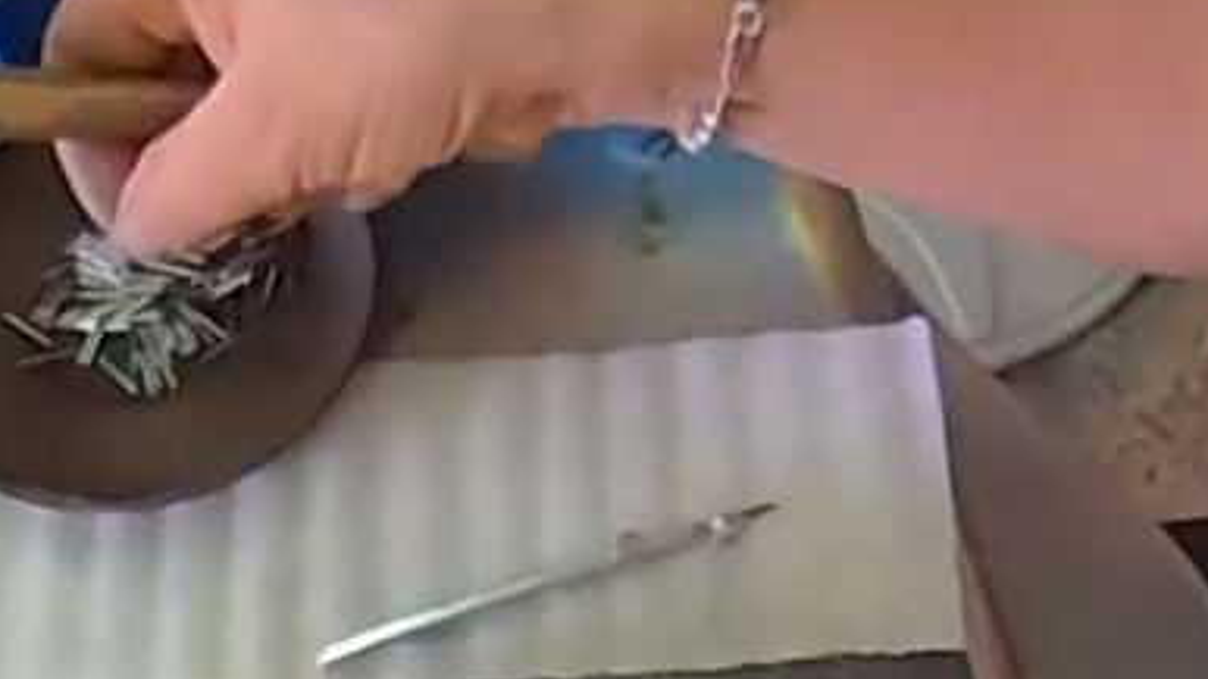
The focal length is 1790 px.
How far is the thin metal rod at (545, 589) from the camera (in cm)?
40.8
